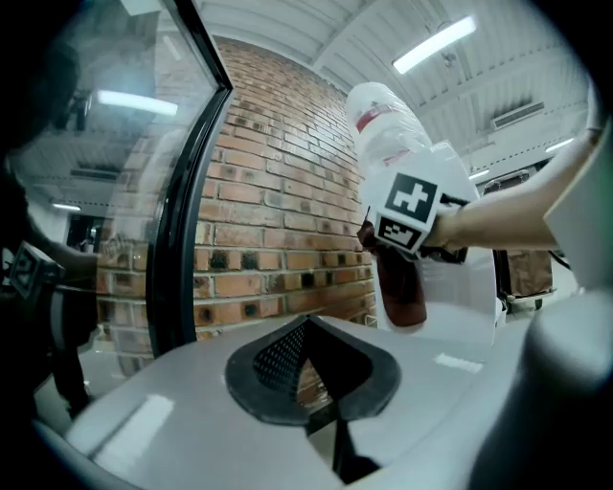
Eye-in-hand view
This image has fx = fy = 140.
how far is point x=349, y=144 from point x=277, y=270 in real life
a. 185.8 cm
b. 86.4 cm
b. 86.4 cm
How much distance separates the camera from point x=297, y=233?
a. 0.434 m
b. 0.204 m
a. 0.434 m
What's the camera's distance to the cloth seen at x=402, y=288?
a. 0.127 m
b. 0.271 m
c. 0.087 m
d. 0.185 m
b. 0.271 m
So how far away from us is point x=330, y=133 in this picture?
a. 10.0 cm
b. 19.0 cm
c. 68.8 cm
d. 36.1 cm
c. 68.8 cm
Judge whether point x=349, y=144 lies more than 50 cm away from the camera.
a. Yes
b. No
a. Yes
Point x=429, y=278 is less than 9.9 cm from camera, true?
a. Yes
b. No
b. No
